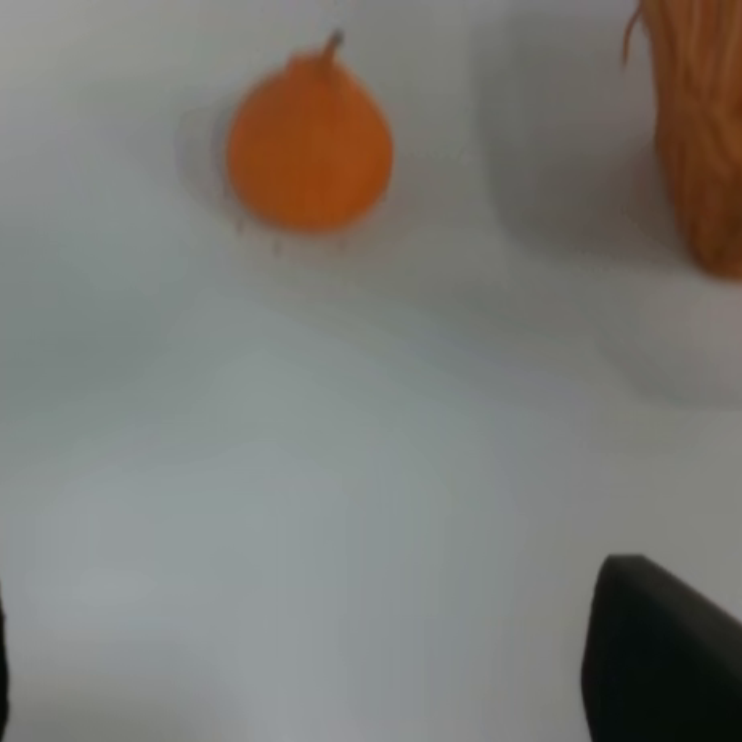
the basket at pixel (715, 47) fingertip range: 398 mm
